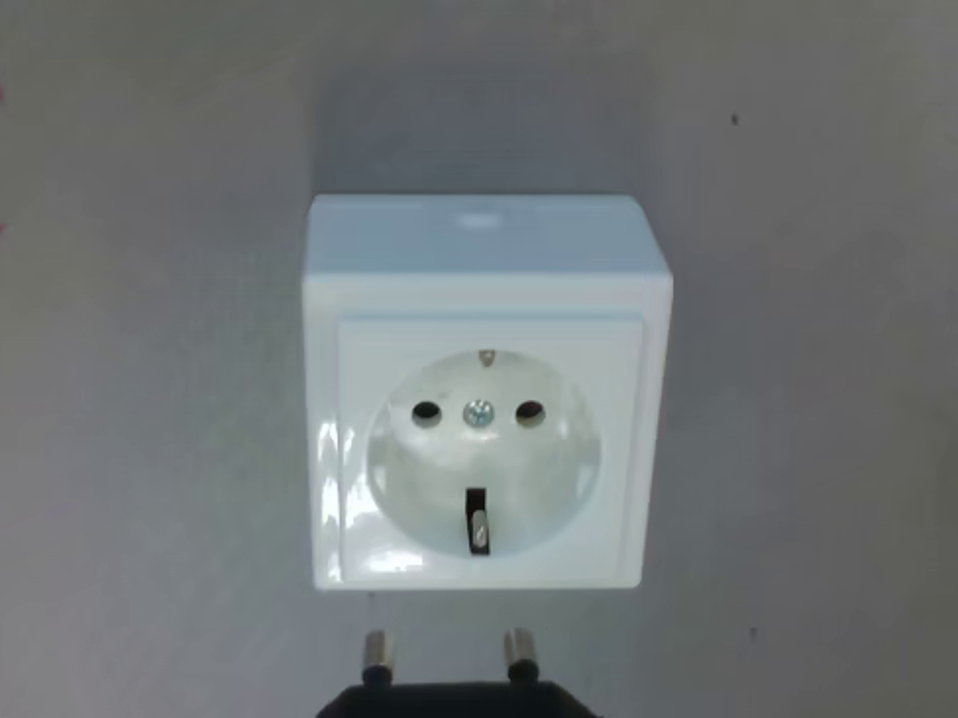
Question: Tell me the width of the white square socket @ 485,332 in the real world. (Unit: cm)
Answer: 5.8

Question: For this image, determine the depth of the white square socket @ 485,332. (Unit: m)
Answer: 0.185

